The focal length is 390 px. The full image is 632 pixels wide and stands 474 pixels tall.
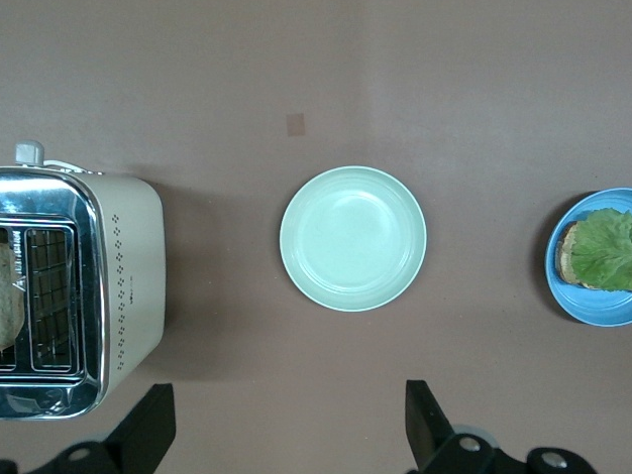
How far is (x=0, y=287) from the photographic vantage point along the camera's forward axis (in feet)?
1.211

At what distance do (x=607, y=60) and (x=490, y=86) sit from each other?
0.165 m

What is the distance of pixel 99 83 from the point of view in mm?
525

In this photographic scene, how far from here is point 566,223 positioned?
552mm

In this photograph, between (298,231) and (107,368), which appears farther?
(298,231)

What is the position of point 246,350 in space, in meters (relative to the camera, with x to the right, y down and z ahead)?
(-0.101, 0.167, 0.571)

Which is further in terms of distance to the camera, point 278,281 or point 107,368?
point 278,281

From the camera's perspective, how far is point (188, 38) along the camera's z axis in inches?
20.53

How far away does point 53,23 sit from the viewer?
515 mm

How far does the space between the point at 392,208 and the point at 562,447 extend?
467 mm

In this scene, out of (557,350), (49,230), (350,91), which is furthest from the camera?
(557,350)

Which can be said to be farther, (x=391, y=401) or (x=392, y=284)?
(x=391, y=401)

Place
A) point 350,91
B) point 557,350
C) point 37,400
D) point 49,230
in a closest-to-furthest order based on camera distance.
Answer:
point 49,230
point 37,400
point 350,91
point 557,350

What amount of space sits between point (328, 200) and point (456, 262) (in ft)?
0.681

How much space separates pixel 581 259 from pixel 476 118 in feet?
0.800

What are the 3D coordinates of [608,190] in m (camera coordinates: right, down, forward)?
(0.401, -0.064, 0.531)

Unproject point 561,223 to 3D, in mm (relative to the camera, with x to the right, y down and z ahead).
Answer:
(345, -19, 545)

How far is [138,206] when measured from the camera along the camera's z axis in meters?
0.457

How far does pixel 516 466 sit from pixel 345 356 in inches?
19.24

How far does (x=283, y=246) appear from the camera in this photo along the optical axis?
532 mm

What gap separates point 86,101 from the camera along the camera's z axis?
0.527 meters

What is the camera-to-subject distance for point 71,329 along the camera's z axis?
1.240ft

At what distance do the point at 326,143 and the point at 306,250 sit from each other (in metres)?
0.150
